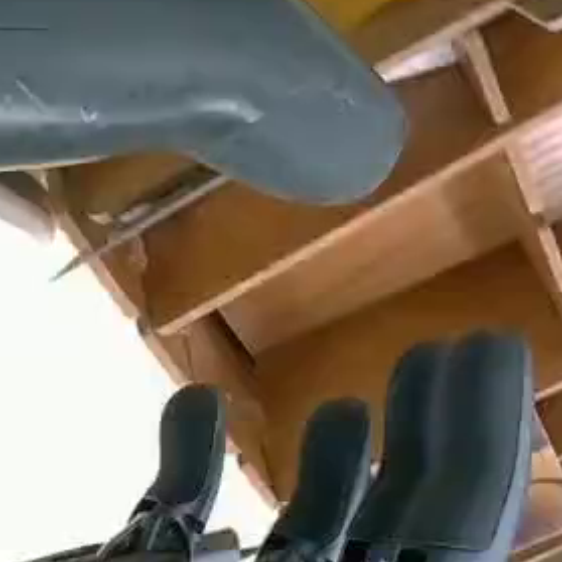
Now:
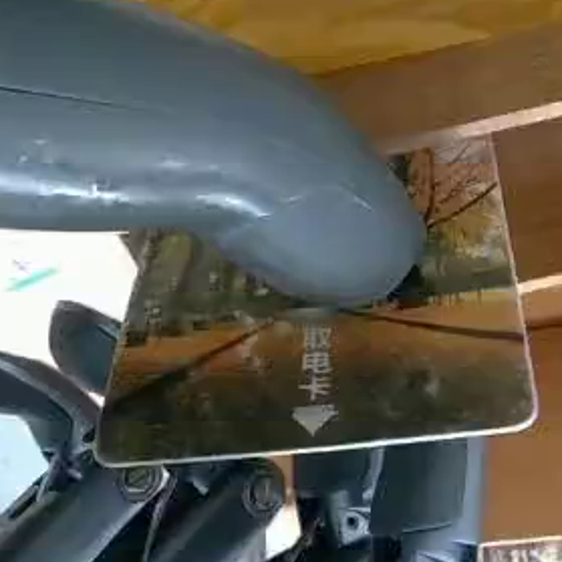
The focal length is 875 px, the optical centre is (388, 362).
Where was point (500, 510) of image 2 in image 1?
hidden
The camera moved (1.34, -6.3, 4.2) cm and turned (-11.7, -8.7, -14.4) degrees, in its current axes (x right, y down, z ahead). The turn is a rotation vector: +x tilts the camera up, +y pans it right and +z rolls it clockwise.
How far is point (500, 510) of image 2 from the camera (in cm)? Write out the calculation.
Same point in image 1: hidden, so can't triangulate
Estimated depth ≈ 22.2 cm
